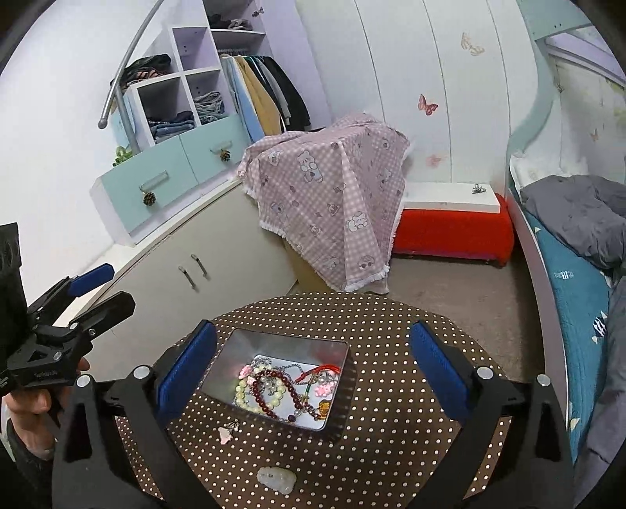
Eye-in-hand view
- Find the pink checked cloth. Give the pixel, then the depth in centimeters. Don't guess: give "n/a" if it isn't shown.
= (333, 204), 91.6 cm
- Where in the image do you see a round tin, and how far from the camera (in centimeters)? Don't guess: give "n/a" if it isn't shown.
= n/a
